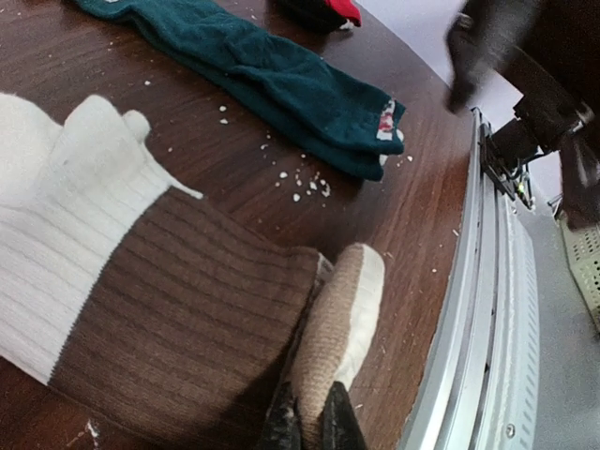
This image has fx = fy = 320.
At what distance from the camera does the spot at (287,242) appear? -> about 13.3 centimetres
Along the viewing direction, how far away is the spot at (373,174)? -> about 17.6 centimetres
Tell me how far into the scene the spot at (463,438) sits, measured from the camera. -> about 13.2 centimetres
